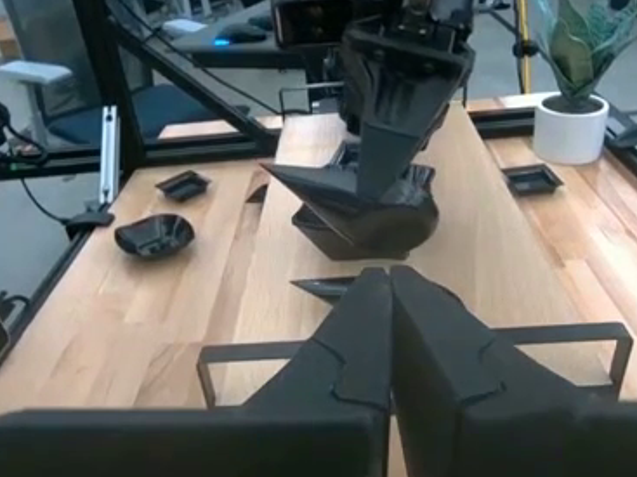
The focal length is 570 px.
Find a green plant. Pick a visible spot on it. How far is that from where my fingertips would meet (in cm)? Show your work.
Where the fingertips would meet: at (390, 292), depth ≈ 10.9 cm
Green plant: at (585, 40), depth ≈ 69.8 cm
Ahead = object depth − fingertip depth = 69.8 − 10.9 = 58.9 cm
Right of the fingertips ≈ 30.1 cm
Down from the fingertips ≈ -21.2 cm
Straight-line distance = √(ahead² + right² + down²) = √(58.9² + 30.1² + (-21.2)²) = 69.5 cm
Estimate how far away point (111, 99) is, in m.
0.847
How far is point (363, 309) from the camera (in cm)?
8.4
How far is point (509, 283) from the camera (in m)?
0.346
